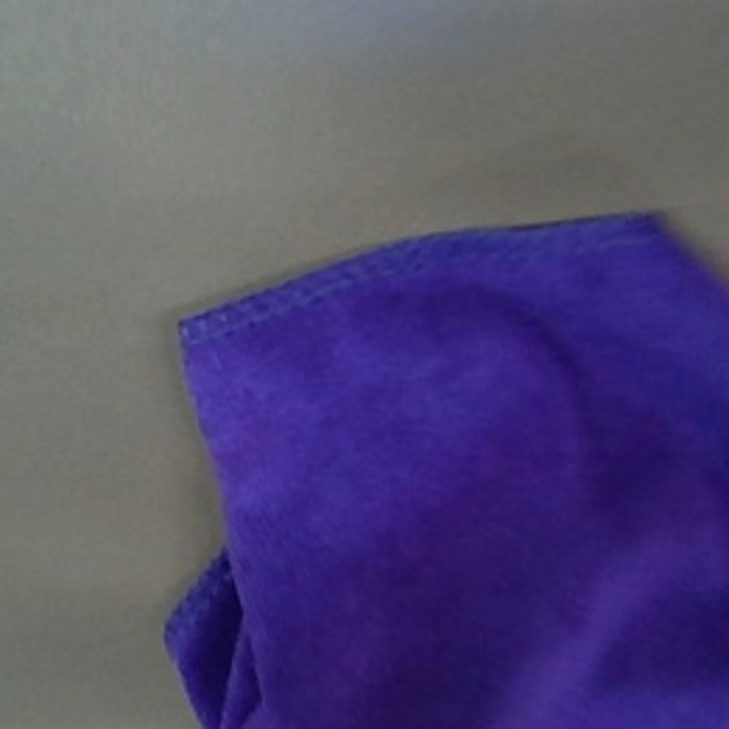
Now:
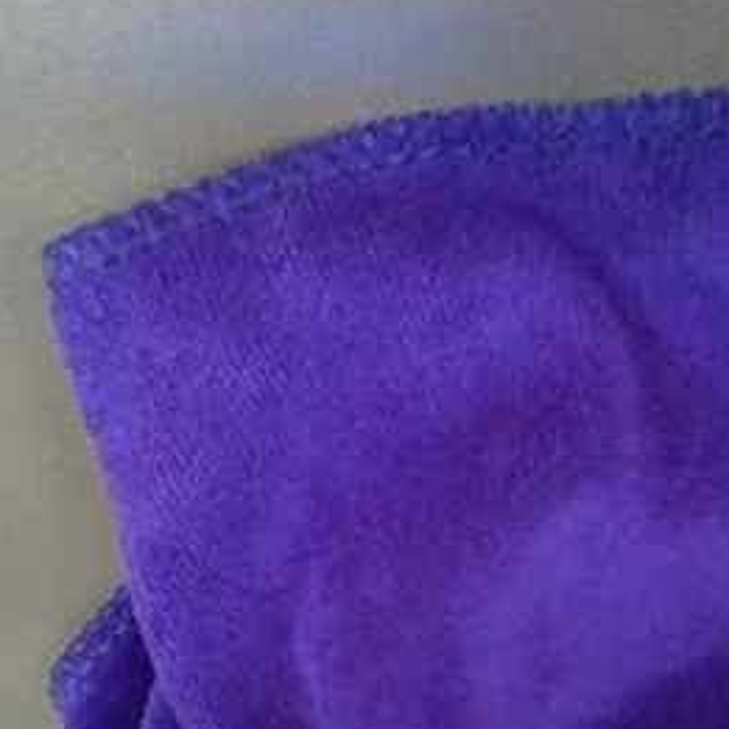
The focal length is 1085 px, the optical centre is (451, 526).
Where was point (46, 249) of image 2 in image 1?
[181, 324]
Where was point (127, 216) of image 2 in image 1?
[238, 305]
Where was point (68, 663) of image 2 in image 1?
[179, 616]
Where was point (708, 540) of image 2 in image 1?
[624, 505]
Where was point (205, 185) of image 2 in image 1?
[288, 286]
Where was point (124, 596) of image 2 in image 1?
[220, 560]
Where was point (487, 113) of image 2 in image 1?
[470, 234]
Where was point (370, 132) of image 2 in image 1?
[394, 250]
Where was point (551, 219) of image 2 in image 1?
[510, 295]
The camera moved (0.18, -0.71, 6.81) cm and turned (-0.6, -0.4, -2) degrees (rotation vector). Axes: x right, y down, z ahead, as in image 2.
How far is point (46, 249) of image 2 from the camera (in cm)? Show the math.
In image 1: (181, 324)
Lens distortion: small
Corrected for the turn = (181, 324) rotated by (0.6, 0.4, 2) degrees = (196, 303)
Shift in x = 196 - 46 = 150 px
Pixels from centre = 196 - 451 = -255 px
Depth = (focal length * move right - pixels from centre * move ahead) / shift = (1085 * 0.18 - (-255) * 6.81) / 150 = (195.3 - (-1736.55)) / 150 = 1931.85 / 150 = 12.9 cm
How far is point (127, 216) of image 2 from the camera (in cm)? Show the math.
In image 1: (238, 305)
Lens distortion: small
Corrected for the turn = (238, 305) rotated by (0.6, 0.4, 2) degrees = (253, 286)
Shift in x = 253 - 127 = 126 px
Pixels from centre = 253 - 451 = -198 px
Depth = (focal length * move right - pixels from centre * move ahead) / shift = (1085 * 0.18 - (-198) * 6.81) / 126 = (195.3 - (-1348.38)) / 126 = 1543.68 / 126 = 12.3 cm
